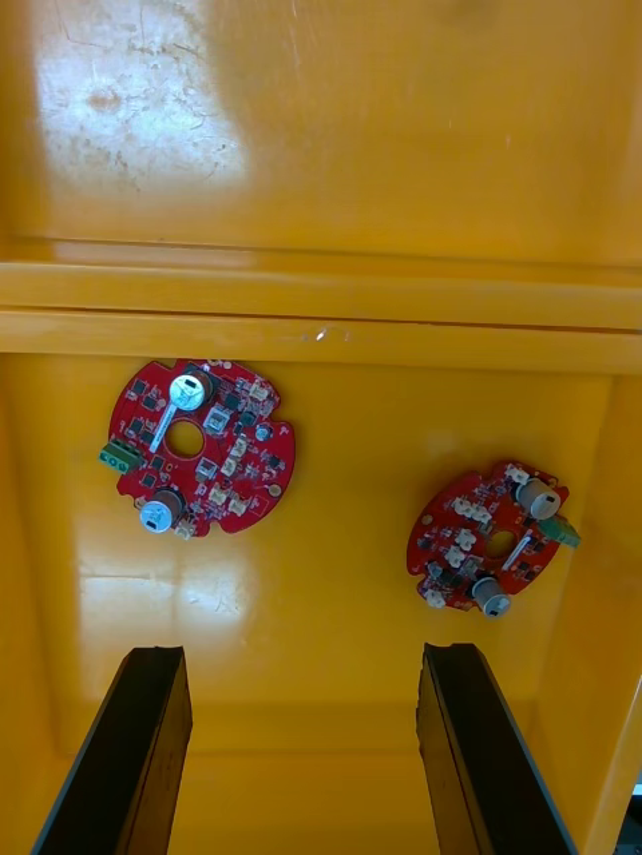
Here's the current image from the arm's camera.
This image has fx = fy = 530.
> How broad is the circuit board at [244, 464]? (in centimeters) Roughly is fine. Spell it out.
Nine centimetres.
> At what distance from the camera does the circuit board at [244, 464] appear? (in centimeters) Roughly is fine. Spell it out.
Twenty-five centimetres.
